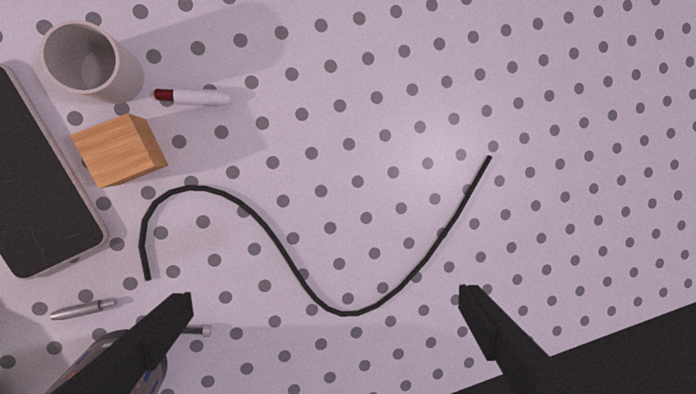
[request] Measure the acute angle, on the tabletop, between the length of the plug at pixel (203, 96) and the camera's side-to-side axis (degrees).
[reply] 2
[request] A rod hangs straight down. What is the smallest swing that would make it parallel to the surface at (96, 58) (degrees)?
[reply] 90
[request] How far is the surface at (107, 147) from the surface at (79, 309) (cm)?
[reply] 12.9
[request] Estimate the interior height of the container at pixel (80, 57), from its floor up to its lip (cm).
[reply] 4.6
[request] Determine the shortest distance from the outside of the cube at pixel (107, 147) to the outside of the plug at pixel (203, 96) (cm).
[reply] 1.7
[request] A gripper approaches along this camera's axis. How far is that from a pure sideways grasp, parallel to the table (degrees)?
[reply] 77
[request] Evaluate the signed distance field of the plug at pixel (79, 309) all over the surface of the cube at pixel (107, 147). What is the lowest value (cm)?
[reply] 8.8
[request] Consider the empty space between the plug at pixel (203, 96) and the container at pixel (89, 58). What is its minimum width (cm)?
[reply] 1.0
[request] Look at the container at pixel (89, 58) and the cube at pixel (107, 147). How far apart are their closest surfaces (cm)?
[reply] 1.5
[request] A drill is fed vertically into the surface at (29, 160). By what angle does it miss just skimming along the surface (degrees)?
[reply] 90
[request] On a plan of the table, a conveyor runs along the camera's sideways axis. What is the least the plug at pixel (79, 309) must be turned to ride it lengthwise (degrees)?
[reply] 10
